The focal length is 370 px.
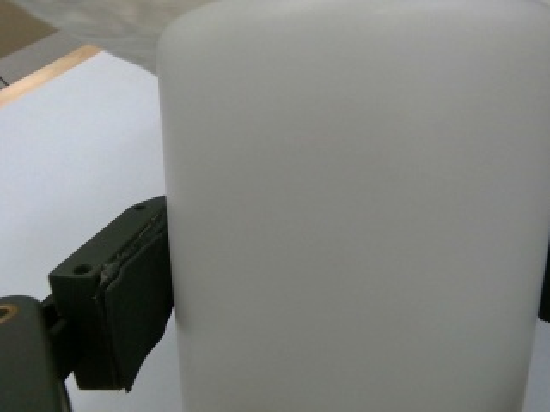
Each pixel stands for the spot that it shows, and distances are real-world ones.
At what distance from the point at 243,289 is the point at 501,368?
4.9 centimetres

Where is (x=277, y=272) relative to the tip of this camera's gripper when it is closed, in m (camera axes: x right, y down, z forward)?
(-0.019, 0.003, -0.050)

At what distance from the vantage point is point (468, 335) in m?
0.060

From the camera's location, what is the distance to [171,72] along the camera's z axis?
2.67 inches

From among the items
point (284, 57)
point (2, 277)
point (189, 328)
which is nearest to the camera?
point (284, 57)

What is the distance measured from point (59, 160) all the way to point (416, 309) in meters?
0.292

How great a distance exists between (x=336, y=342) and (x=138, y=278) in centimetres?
4.1

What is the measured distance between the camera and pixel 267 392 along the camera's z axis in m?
0.067

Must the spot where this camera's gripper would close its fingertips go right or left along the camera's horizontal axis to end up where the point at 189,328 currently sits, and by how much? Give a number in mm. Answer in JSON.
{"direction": "left", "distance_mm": 36}

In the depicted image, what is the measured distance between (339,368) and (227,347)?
21 mm

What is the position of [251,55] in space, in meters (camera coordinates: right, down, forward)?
(-0.003, -0.023, 0.057)

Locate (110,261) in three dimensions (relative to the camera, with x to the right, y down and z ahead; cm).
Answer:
(-3.1, 1.0, 7.3)

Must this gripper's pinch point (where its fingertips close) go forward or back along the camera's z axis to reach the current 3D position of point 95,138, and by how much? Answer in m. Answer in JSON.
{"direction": "forward", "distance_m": 0.182}

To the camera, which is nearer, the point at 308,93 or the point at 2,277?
the point at 308,93

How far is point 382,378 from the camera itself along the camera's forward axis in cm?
6.2

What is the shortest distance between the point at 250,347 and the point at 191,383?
0.021 metres

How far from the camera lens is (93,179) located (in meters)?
0.262

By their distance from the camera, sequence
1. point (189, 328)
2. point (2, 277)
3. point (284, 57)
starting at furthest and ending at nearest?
point (2, 277)
point (189, 328)
point (284, 57)

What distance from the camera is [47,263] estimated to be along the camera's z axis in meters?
0.221

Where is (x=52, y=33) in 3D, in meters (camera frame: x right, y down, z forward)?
(-0.788, -0.616, 1.394)

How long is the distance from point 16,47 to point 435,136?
166.5 centimetres

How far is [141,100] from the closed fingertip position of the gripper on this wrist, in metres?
0.260

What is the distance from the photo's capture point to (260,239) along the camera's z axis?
2.43 inches

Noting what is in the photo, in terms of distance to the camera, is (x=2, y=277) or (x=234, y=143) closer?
(x=234, y=143)

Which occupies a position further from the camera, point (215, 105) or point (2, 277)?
point (2, 277)

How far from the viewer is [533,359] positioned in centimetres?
13.7

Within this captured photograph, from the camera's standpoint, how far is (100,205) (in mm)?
244
